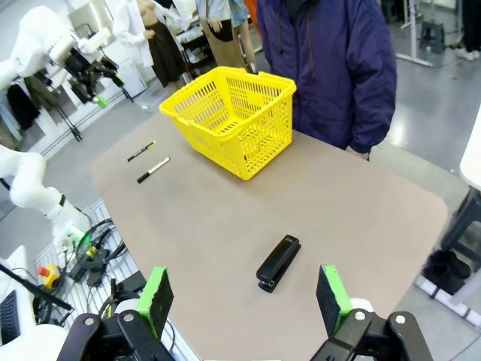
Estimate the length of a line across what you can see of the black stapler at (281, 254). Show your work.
Real size ≈ 11.8 cm
Edges: (261, 287), (292, 237)
Size in the image = √((292 − 261)² + (287 − 237)²) = 59 px
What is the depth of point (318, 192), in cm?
63.2
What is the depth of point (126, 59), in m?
3.691
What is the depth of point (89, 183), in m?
2.678
